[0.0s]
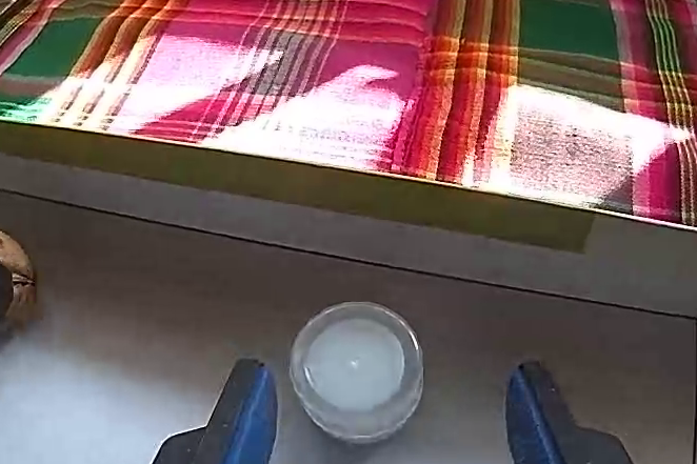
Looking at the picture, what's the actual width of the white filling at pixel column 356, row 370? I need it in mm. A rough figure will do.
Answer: 21
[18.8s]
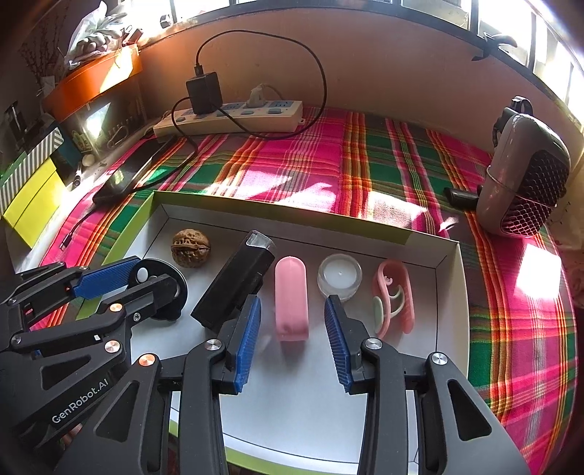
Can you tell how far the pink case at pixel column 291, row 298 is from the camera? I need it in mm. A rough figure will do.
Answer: 119
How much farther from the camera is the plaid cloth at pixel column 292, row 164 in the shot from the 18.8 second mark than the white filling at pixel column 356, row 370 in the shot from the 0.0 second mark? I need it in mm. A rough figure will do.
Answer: 106
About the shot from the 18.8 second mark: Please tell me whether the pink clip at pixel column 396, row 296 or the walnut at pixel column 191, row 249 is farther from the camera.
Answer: walnut
